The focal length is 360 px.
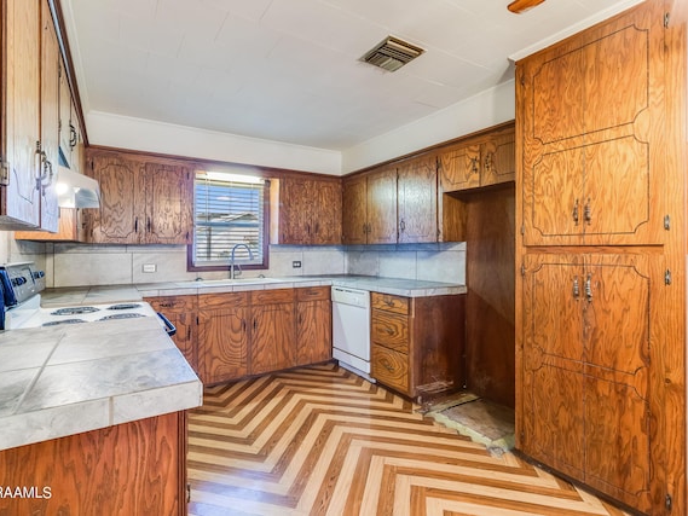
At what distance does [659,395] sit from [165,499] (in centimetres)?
203

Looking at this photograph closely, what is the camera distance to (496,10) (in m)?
1.90

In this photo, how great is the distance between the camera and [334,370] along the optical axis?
3780mm

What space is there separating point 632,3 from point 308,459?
9.66 ft

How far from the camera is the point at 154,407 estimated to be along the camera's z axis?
0.80 m

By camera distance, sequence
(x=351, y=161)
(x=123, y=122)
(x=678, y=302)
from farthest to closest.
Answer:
(x=351, y=161), (x=123, y=122), (x=678, y=302)

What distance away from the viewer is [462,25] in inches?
79.9

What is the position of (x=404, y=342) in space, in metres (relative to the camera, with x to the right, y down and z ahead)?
(0.51, 0.72, 3.07)

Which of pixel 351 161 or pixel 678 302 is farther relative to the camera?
pixel 351 161

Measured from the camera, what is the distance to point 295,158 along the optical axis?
426 cm

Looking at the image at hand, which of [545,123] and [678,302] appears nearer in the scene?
[678,302]

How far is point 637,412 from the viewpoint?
175 centimetres

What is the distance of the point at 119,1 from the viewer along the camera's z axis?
1776 millimetres

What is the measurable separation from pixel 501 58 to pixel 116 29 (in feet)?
7.64

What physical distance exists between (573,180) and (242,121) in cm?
277

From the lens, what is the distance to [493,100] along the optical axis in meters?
2.84

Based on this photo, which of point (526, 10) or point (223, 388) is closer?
point (526, 10)

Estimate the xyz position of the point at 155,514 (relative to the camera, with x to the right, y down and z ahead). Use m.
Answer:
(-0.46, 0.63, 0.87)

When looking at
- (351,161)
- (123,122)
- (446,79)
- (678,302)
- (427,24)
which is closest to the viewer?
(678,302)

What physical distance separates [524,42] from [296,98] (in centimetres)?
164

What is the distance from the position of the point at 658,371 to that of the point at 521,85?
1672mm

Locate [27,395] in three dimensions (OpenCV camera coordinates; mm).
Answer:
(-687, 299, 758)

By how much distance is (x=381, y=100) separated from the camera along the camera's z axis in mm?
3037
